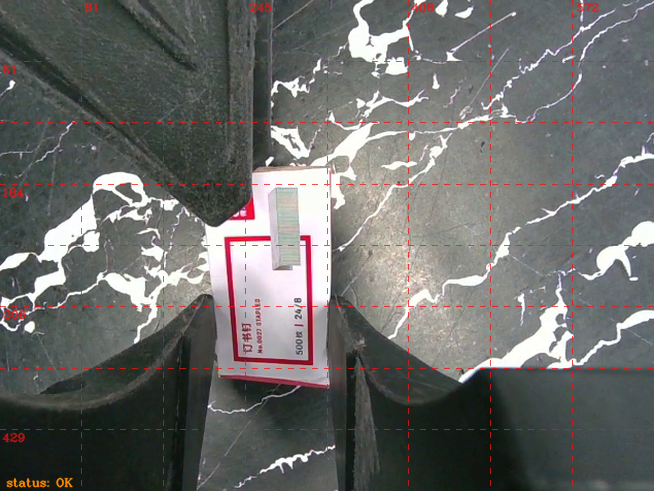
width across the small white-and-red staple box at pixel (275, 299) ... 3.8cm
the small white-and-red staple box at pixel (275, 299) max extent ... 7.0cm
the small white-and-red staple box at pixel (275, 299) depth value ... 14.2cm
